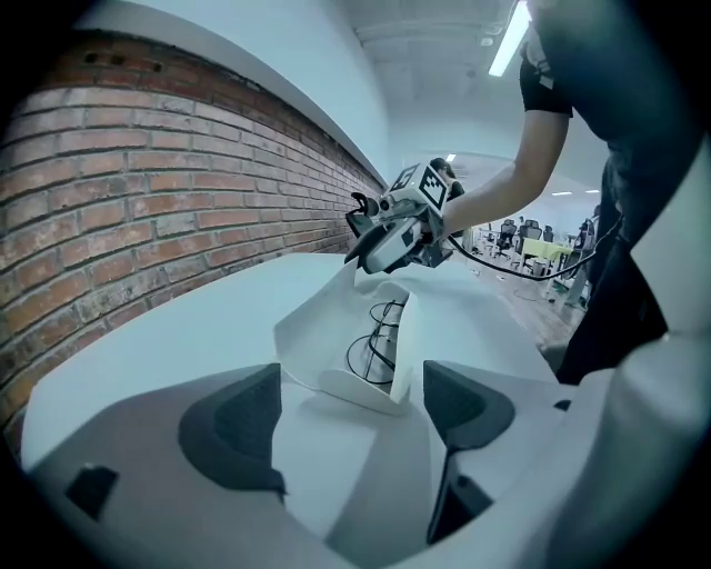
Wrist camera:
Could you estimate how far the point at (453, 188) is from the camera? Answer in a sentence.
The point at (453, 188) is at a depth of 0.242 metres.

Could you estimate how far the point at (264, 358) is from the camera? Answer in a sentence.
The point at (264, 358) is at a depth of 0.144 metres.

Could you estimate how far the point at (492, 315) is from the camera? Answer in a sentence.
The point at (492, 315) is at a depth of 0.195 metres.

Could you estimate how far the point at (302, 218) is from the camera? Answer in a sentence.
The point at (302, 218) is at a depth of 0.812 metres.

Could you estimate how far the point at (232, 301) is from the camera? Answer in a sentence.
The point at (232, 301) is at a depth of 0.257 metres.

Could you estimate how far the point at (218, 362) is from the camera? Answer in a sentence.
The point at (218, 362) is at a depth of 0.131 metres.

